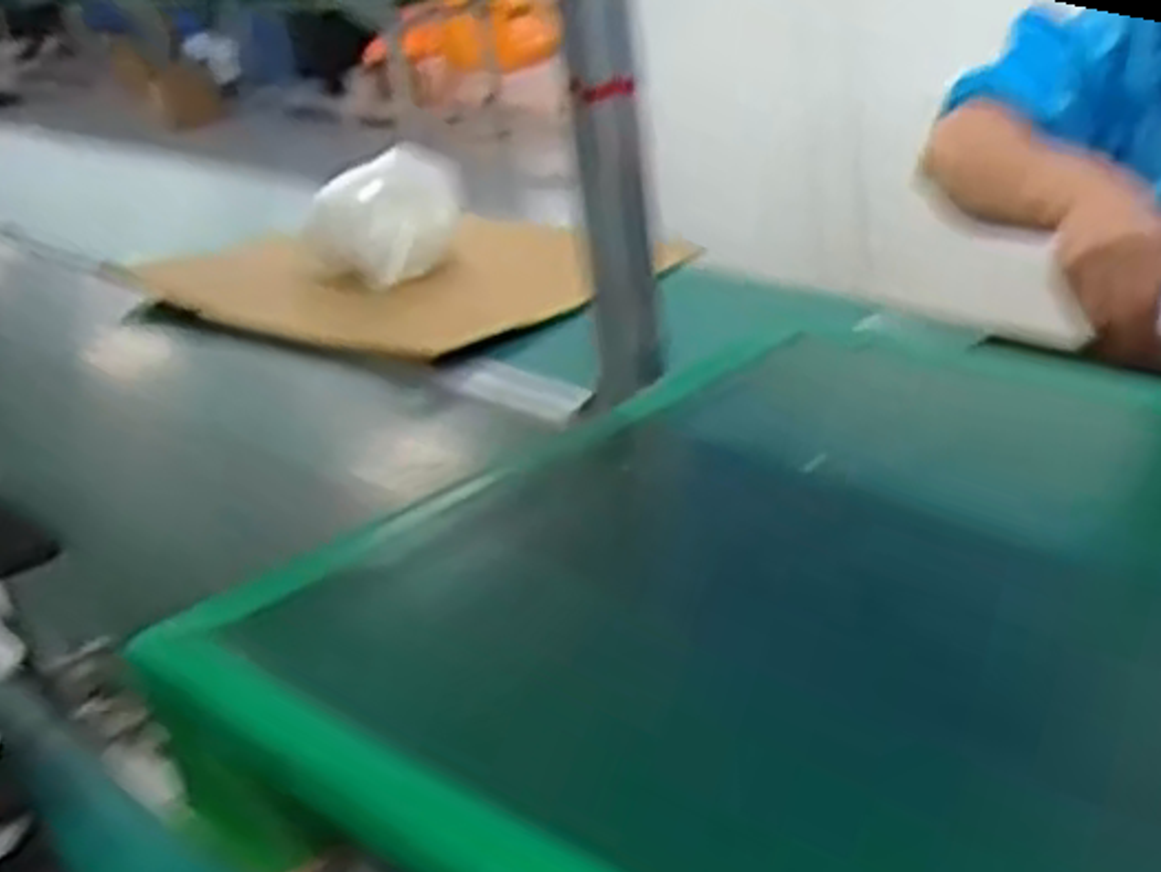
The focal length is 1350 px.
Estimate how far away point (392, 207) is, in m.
1.296
